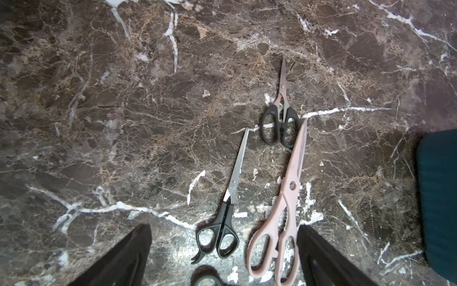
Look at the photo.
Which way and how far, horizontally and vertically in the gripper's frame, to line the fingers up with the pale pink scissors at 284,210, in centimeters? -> Right 8.1 centimeters, down 8.3 centimeters
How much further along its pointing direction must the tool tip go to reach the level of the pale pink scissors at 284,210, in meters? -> 0.089 meters
